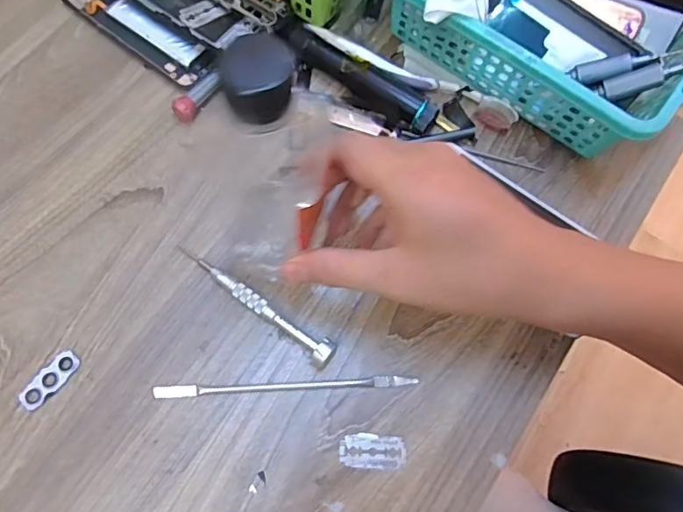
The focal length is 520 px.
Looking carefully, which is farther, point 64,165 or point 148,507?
point 64,165

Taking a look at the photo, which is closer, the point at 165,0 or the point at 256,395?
the point at 256,395

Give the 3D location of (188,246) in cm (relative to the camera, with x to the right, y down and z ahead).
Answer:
(-10.8, -0.6, 36.1)

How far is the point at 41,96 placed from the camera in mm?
389

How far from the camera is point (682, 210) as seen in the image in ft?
4.067

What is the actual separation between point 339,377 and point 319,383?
0.014 metres

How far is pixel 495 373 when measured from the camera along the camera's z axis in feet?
1.154

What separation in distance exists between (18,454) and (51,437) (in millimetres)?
21

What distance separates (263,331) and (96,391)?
114 millimetres

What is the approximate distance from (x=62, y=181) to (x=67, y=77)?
90mm

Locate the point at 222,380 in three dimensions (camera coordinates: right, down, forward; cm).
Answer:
(-7.9, 8.2, 33.7)

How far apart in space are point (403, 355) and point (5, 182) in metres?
0.312

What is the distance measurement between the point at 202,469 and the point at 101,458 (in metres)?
0.064

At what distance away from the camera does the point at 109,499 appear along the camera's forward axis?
30.8 cm

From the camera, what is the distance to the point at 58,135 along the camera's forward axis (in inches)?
15.00

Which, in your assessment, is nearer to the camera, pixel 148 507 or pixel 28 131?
pixel 148 507

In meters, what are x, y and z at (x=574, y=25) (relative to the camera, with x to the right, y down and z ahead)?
(0.170, -0.168, 0.385)

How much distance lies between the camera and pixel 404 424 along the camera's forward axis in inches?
13.30

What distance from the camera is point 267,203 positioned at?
1.186 feet

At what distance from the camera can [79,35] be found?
0.406m

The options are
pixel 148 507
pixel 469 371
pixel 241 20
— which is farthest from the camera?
pixel 241 20

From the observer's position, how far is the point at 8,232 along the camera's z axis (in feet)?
1.161

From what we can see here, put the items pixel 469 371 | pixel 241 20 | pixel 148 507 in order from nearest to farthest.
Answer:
pixel 148 507
pixel 469 371
pixel 241 20
